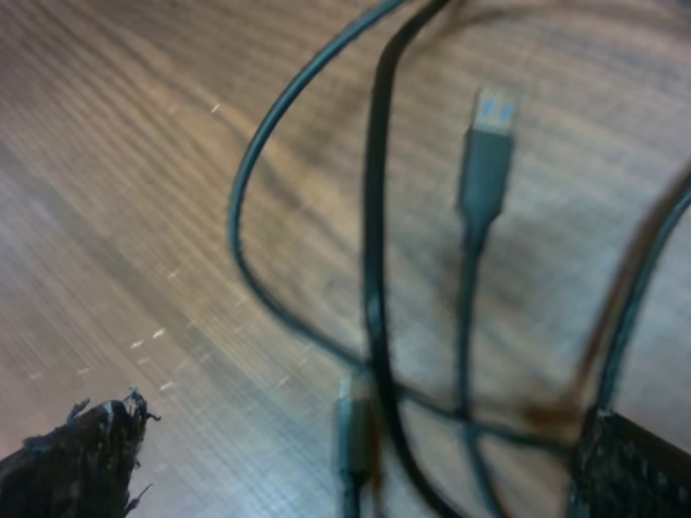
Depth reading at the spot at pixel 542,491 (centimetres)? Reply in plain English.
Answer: It's about 13.4 cm away.
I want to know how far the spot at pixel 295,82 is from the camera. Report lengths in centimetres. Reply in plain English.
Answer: Its depth is about 17.0 cm.
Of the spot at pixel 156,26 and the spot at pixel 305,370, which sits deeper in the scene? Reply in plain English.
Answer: The spot at pixel 156,26 is the more distant one.
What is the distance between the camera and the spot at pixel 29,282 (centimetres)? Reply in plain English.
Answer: Depth: 20.2 cm.
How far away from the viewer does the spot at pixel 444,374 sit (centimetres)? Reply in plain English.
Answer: It's 14.6 cm away.
